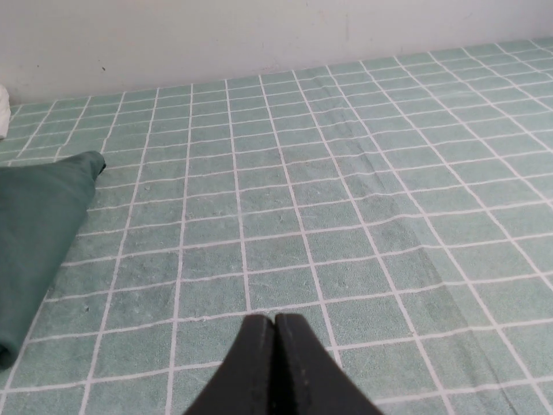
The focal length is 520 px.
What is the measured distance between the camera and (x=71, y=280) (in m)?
0.389

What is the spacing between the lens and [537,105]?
593mm

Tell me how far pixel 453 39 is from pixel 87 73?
21.06 inches

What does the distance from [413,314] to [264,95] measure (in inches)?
17.38

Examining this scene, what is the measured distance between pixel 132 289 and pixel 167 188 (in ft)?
0.480

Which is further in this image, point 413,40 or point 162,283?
point 413,40

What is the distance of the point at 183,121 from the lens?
64.4 cm

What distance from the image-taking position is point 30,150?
0.605m

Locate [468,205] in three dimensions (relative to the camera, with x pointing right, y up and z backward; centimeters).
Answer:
(15.7, 0.2, -43.5)

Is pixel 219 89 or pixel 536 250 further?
pixel 219 89

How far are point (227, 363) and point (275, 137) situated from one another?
50.5 cm

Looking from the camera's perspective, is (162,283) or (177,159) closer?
(162,283)

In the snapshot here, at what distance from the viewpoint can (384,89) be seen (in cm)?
68.0

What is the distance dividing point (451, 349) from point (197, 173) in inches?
12.03

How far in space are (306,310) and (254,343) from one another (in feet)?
0.832

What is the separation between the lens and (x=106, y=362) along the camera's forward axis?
1.051ft

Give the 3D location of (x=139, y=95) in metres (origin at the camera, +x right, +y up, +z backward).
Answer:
(-0.194, 0.159, -0.739)

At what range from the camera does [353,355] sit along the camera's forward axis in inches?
12.22

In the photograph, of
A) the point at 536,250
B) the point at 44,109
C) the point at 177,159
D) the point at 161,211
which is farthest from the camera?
the point at 44,109

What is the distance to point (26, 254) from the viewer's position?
35.9 cm

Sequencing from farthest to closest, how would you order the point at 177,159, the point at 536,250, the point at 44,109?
1. the point at 44,109
2. the point at 177,159
3. the point at 536,250

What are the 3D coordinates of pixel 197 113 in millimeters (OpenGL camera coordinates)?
(-100, 120, -664)

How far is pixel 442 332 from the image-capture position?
32.0 cm
